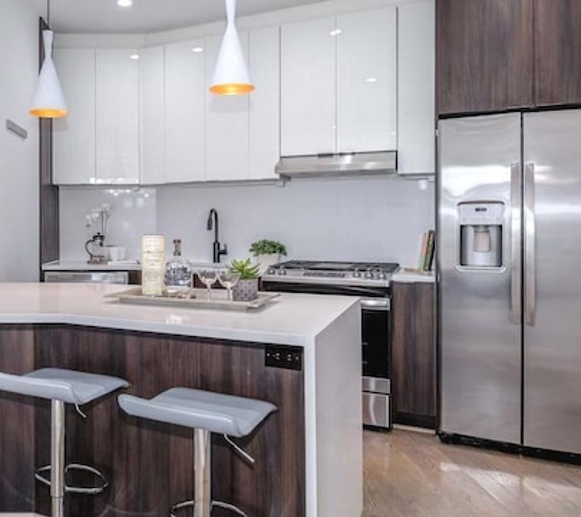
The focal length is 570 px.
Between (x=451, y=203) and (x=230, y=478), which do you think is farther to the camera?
(x=451, y=203)

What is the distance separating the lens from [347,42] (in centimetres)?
378

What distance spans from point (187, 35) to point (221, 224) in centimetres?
147

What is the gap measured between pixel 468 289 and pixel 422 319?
34 cm

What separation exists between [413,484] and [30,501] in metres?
1.74

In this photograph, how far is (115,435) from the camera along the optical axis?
86.6 inches

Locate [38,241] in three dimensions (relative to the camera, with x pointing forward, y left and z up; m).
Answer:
(3.89, 1.79, 0.12)

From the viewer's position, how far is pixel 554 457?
3159 millimetres

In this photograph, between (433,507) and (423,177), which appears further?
(423,177)

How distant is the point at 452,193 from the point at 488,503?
5.15 ft

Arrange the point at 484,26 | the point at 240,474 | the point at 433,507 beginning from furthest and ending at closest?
the point at 484,26, the point at 433,507, the point at 240,474

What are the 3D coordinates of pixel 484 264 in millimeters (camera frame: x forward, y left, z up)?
(3243, -1060, -32)

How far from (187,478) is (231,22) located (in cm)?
177

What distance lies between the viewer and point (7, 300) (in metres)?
2.24

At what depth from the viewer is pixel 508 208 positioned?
3152 mm

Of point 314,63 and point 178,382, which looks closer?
point 178,382

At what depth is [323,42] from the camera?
384cm

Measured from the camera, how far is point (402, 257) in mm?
4051

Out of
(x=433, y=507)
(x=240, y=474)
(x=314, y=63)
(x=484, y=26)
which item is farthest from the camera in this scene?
(x=314, y=63)

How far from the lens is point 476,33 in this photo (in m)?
3.21

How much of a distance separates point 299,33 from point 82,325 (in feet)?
8.85

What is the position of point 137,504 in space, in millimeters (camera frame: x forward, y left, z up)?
(2164, 587, -937)

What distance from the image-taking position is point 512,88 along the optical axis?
3142mm
